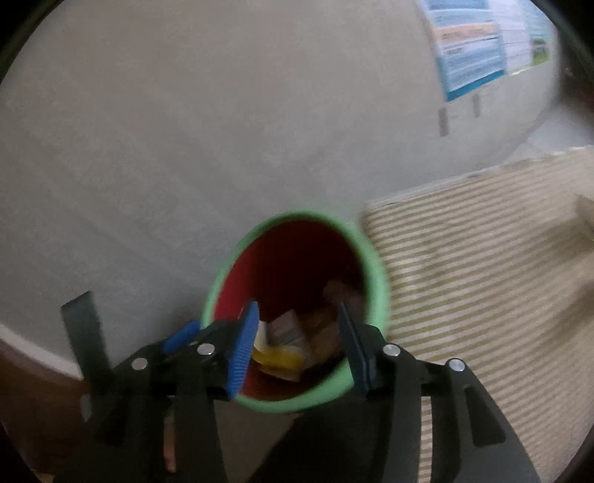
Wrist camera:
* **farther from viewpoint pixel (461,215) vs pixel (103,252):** Pixel (103,252).
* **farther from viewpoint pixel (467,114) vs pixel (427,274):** Pixel (467,114).
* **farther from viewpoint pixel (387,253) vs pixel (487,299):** Pixel (387,253).
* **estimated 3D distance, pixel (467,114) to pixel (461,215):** 487 millimetres.
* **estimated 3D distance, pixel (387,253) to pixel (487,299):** 124 millimetres.
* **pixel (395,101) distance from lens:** 359 millimetres.
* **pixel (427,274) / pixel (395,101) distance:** 367 millimetres.
